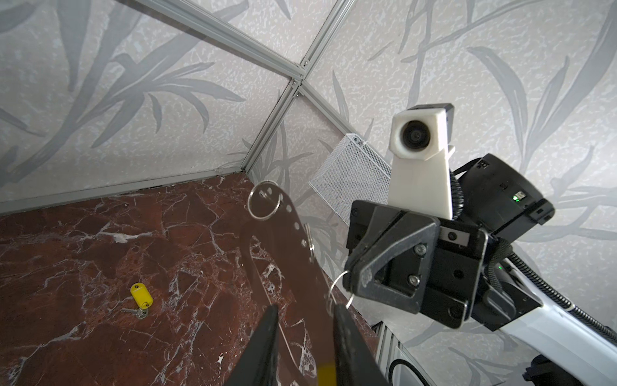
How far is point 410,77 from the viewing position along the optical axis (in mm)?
595

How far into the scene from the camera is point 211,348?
40.9 centimetres

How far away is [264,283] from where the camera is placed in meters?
0.571

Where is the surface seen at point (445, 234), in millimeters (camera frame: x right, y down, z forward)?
(105, 30, 169)

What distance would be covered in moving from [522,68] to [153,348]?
90.5 cm

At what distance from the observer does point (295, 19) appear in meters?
0.555

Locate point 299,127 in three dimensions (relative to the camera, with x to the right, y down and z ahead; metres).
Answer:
(-0.032, -0.212, 0.763)

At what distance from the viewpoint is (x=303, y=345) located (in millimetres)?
527

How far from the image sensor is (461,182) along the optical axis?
229 millimetres

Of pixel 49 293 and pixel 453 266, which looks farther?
pixel 49 293

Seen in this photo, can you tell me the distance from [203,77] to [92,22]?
0.648 feet

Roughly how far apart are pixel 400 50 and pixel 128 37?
0.606 m

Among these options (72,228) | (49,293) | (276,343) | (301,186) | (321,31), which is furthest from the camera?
(301,186)

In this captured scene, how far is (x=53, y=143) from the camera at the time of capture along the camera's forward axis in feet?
1.220

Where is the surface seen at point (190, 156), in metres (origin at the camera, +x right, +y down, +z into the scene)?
(-0.347, -0.099, 0.636)

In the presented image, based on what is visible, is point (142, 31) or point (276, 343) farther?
point (142, 31)

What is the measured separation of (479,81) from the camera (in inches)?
21.02

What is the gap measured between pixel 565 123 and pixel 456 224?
57.4 cm

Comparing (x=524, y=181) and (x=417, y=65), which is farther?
(x=417, y=65)

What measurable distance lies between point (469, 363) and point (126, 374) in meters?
0.857

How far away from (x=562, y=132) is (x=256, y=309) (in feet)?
2.562

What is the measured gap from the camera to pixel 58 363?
0.952 feet

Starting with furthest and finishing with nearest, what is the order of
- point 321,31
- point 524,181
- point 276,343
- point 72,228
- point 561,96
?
point 321,31, point 561,96, point 72,228, point 524,181, point 276,343
